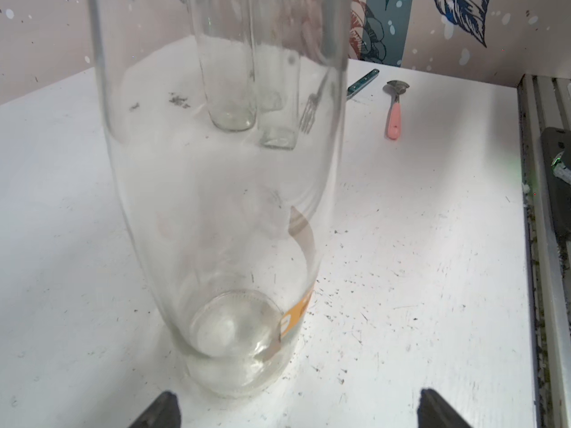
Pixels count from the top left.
1. Find the offset of the pink-handled spoon seen at (393, 131) from the fingertip point, expressed in the gripper frame. Report lengths in mm. Format: JSON Use signs: + is right and up and forward.
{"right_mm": 126, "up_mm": 17, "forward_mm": 345}
